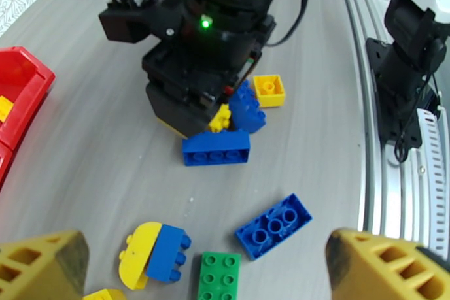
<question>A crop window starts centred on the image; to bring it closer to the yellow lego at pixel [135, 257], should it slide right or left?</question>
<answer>Left.</answer>
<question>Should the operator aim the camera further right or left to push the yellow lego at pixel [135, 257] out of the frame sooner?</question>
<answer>Right.</answer>
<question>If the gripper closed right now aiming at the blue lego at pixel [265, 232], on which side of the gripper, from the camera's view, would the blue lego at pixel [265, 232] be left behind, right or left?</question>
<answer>Right.</answer>
